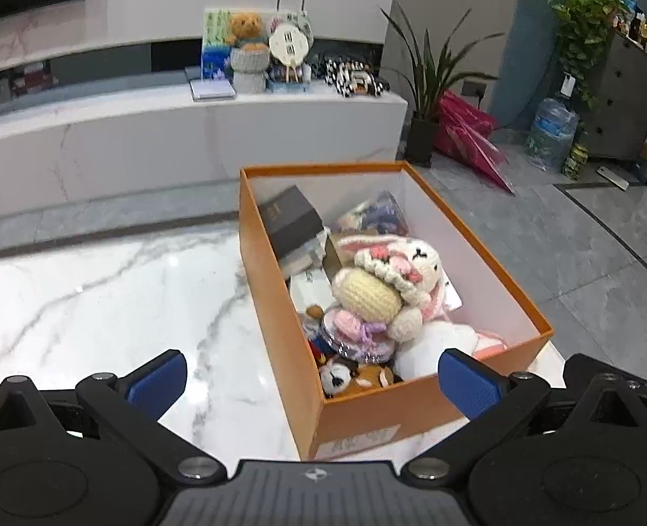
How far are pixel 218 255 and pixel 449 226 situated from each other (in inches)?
11.12

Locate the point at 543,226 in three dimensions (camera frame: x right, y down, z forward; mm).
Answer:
(947, -153, 1500)

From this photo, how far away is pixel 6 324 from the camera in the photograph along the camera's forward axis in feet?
1.130

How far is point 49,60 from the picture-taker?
1.090 m

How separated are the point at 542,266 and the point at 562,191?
84.1 cm

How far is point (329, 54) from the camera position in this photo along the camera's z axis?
156.6 centimetres

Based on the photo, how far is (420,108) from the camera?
1.606 meters

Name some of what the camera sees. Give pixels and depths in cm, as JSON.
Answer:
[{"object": "printed packet", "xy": [374, 216], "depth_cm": 47.1}, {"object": "orange box", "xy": [369, 416], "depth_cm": 26.0}, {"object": "dark grey case", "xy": [292, 218], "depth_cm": 41.3}, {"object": "crocheted white bunny", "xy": [392, 279], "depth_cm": 30.4}, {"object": "white marble table", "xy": [66, 308], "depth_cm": 38.2}]

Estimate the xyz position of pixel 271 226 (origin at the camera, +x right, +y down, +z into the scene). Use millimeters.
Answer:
(-55, -39, 416)

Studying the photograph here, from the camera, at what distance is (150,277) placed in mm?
441

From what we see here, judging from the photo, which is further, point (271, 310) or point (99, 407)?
point (271, 310)

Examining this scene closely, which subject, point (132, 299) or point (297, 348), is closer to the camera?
point (297, 348)

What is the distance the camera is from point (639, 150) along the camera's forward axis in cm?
235.0

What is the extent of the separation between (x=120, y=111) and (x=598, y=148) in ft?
8.868

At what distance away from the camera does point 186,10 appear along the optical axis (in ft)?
3.752

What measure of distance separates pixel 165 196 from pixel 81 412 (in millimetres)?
1328

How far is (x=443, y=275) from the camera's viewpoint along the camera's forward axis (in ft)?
1.278

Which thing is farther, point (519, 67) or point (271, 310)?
point (519, 67)
